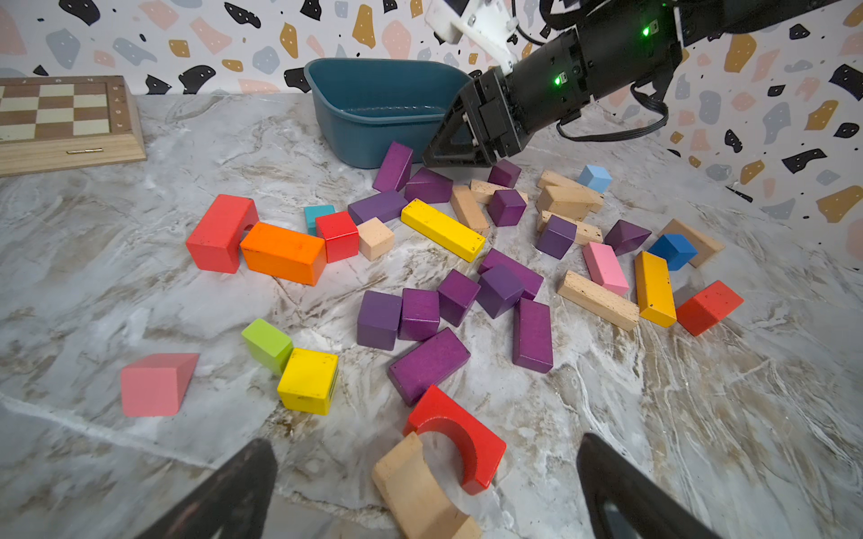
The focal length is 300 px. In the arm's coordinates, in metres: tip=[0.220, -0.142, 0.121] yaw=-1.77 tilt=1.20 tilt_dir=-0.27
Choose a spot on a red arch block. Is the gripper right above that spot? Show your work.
Red arch block: pixel (438, 416)
Going straight down, the gripper lands at: (394, 497)
Error right in the image ≈ 0.023 m
Error up in the image ≈ 0.038 m
Image right, in the arm's axes = (cos(yaw), sin(yaw)) = (cos(-1.77), sin(-1.77)) = (-0.198, -0.980)
Image up, in the arm's axes = (-sin(yaw), cos(yaw)) = (0.980, -0.198)
Move = error right * image right + error up * image up = 0.023 * (-0.198, -0.980) + 0.038 * (0.980, -0.198) = (0.033, -0.030) m
Goal = tip + move = (0.220, -0.142) + (0.033, -0.030) = (0.253, -0.172) m
Distance to move = sqrt(0.033^2 + (-0.030)^2) = 0.045 m
Lined up (within 0.02 m)? 0.045 >= 0.02, so no
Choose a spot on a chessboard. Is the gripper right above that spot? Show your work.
Chessboard: pixel (70, 122)
Going straight down, the gripper lands at: (394, 497)
Error right in the image ≈ -0.322 m
Error up in the image ≈ 0.263 m
Image right, in the arm's axes = (cos(yaw), sin(yaw)) = (cos(-1.77), sin(-1.77)) = (-0.198, -0.980)
Image up, in the arm's axes = (-sin(yaw), cos(yaw)) = (0.980, -0.198)
Move = error right * image right + error up * image up = -0.322 * (-0.198, -0.980) + 0.263 * (0.980, -0.198) = (0.321, 0.263) m
Goal = tip + move = (0.220, -0.142) + (0.321, 0.263) = (0.541, 0.121) m
Distance to move = sqrt(0.321^2 + 0.263^2) = 0.415 m
Lined up (within 0.02 m)? 0.415 >= 0.02, so no
